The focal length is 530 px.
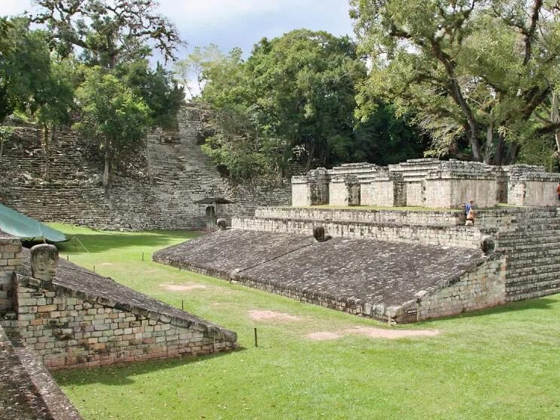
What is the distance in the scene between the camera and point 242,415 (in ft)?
19.7

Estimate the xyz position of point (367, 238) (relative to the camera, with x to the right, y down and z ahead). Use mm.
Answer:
(2425, 783, 14641)

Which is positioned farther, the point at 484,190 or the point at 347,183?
the point at 347,183

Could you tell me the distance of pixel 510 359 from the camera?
296 inches

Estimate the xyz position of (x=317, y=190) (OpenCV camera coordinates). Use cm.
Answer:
(151, -78, 2159)

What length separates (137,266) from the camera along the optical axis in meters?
18.3

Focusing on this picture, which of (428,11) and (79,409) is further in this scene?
(428,11)

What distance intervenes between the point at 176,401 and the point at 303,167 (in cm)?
3009

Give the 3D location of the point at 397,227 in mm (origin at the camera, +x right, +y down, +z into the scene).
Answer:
(3047, 459, 13635)

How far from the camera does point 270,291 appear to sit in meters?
13.6

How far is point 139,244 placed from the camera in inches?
943

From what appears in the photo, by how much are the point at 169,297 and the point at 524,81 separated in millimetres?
14313

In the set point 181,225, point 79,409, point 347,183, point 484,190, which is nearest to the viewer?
point 79,409

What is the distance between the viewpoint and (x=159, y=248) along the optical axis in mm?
22777

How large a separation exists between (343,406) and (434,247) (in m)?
7.10

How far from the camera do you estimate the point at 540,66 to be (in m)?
18.5

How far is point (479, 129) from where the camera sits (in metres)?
22.5

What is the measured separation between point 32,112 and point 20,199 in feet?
15.9

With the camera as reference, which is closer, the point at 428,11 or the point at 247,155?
the point at 428,11

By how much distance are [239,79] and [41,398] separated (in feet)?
109

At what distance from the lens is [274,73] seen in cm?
3188

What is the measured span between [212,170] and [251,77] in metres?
6.35

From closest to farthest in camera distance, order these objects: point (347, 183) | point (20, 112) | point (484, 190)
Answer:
point (484, 190)
point (347, 183)
point (20, 112)
